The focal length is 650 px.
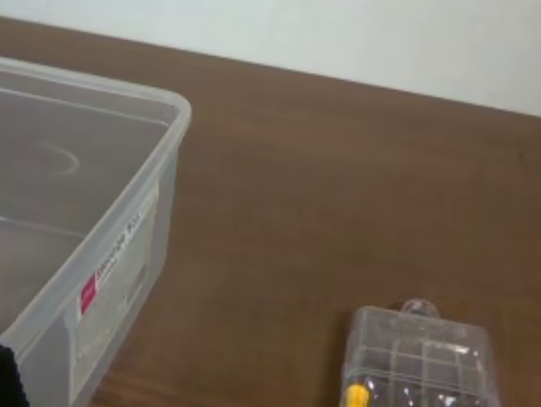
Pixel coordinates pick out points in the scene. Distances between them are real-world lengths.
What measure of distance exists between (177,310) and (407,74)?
14.10 inches

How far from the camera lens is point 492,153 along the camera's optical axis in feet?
1.713

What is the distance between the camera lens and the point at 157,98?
32.2cm

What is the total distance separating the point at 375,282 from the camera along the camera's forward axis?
1.242ft

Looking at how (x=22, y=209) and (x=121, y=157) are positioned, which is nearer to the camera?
(x=121, y=157)

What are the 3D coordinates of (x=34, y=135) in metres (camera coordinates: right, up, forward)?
(-0.124, 0.037, 0.352)

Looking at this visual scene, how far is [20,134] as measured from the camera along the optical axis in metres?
0.354

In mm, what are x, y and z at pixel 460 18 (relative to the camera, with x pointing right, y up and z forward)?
(174, 168, 561)

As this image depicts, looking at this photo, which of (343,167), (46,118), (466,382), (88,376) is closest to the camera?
(88,376)

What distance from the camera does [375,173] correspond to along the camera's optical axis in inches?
18.79

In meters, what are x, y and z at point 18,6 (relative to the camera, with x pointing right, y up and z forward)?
(-0.249, 0.196, 0.647)

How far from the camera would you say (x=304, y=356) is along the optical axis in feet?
1.081

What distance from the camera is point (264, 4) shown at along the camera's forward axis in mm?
595

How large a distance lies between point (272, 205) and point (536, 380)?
192mm

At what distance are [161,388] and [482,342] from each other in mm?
164

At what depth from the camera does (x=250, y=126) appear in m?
0.520

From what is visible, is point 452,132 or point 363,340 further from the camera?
point 452,132

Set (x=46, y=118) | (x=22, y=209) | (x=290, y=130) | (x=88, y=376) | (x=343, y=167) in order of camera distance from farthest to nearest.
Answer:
(x=290, y=130) → (x=343, y=167) → (x=22, y=209) → (x=46, y=118) → (x=88, y=376)

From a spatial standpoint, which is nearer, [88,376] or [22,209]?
[88,376]

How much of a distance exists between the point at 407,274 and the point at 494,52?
0.943ft

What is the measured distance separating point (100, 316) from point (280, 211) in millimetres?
177

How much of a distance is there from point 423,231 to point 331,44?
24.9cm

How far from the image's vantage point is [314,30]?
0.597 m
